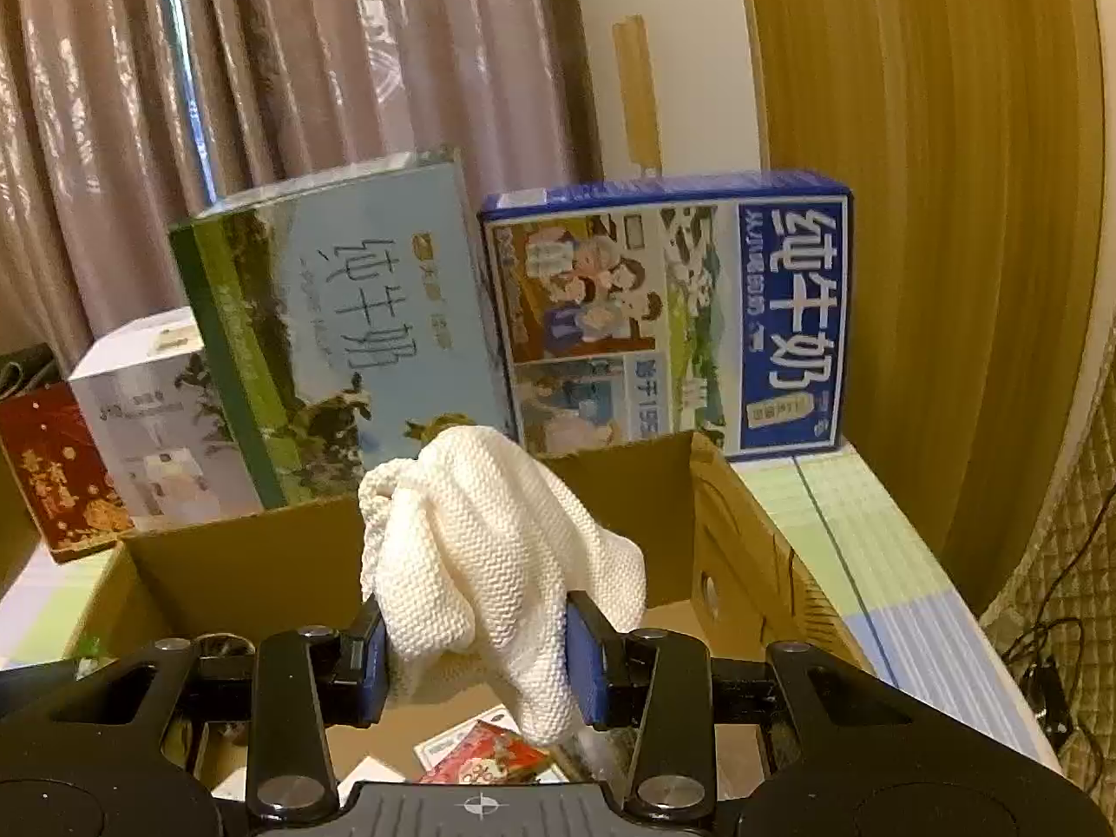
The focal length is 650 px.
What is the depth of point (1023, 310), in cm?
54.2
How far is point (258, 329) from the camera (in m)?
0.434
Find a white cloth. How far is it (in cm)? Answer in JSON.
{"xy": [491, 543], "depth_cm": 12.9}
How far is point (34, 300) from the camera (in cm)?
130.8
